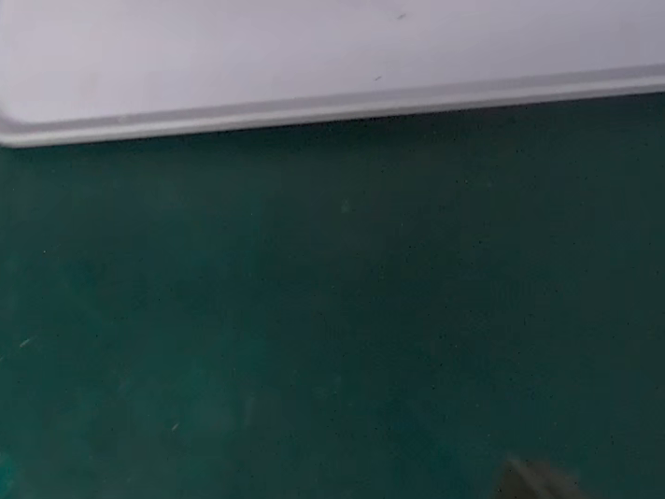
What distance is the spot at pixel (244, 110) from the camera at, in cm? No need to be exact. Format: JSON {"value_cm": 26}
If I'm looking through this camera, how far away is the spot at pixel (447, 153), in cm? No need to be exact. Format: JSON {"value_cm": 26}
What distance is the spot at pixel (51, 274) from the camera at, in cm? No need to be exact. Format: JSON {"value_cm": 24}
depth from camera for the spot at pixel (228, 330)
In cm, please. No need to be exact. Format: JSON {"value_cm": 24}
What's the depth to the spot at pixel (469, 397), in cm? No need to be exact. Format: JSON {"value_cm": 23}
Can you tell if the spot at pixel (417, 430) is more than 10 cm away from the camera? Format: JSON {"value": true}
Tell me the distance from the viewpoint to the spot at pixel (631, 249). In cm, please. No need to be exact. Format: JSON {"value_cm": 25}
